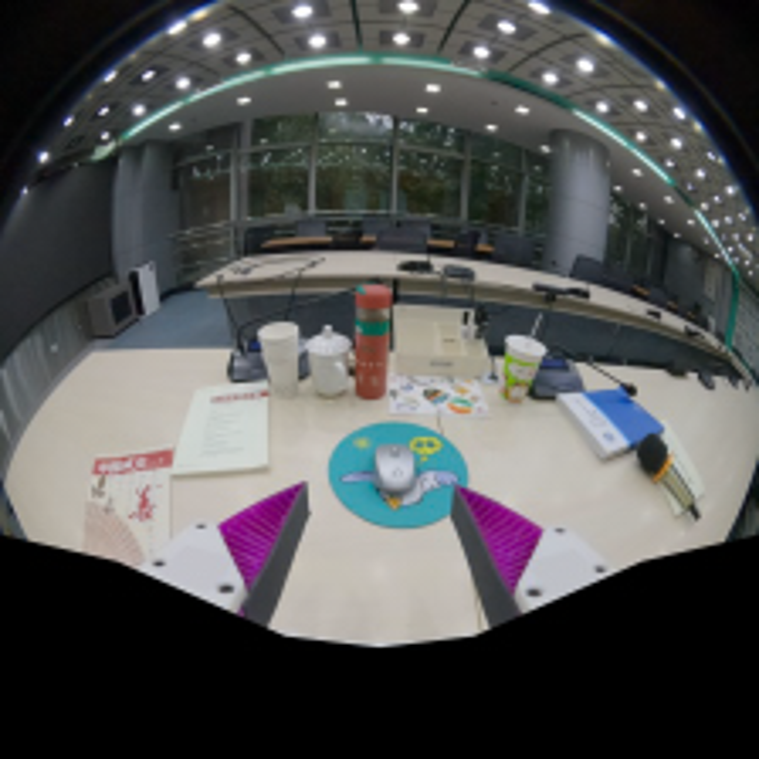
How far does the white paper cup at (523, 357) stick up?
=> Around 5.3 inches.
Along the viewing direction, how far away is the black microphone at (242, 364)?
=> Around 25.7 inches.
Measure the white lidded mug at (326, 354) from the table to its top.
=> Around 4.9 inches.
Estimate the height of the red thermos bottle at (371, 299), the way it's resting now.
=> Around 8.6 inches.
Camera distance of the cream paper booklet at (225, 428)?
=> Around 19.2 inches.
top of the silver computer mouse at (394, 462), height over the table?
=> Around 1.5 inches.
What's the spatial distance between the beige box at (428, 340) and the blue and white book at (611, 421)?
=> Around 19.5 inches.
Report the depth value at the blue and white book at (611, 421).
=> Around 20.3 inches.
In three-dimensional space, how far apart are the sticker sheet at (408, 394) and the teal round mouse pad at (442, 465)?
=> Around 8.1 inches.
